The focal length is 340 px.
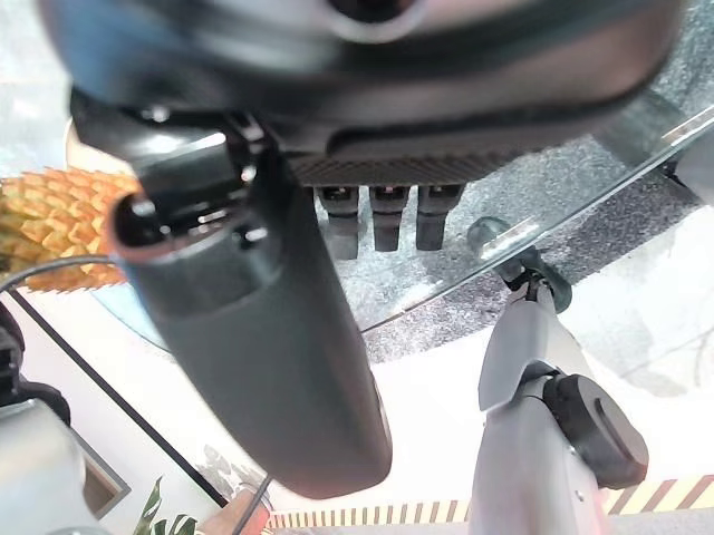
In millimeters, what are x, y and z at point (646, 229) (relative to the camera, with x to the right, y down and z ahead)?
(516, -87, 583)

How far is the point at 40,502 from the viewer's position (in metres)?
0.122

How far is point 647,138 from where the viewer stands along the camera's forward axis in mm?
150

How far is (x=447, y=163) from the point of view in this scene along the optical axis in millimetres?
65

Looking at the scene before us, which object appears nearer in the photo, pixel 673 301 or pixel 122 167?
pixel 122 167

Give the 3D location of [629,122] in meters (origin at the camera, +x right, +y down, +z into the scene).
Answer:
(0.124, -0.070, 0.148)

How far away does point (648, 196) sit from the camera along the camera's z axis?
559 millimetres

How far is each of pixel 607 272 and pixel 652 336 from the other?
161 millimetres

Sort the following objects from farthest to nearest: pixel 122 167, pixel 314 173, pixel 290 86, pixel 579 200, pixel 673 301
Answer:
pixel 673 301 → pixel 122 167 → pixel 579 200 → pixel 314 173 → pixel 290 86

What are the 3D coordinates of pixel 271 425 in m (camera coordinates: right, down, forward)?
(-0.016, 0.029, 0.066)

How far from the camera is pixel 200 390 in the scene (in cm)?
6.5

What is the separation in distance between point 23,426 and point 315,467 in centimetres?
13.0

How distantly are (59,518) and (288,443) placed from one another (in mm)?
128

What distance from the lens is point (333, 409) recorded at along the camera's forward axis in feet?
0.228

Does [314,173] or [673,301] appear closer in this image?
[314,173]

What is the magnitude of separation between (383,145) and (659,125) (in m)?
0.166

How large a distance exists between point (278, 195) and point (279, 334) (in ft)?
0.076

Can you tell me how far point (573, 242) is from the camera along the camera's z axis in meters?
0.636

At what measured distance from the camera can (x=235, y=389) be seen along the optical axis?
0.062 m

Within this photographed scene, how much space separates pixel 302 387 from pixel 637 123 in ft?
0.608

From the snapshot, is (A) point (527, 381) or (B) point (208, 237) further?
(A) point (527, 381)

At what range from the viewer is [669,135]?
0.148m

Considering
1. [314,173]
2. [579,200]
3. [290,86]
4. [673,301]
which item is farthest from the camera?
[673,301]
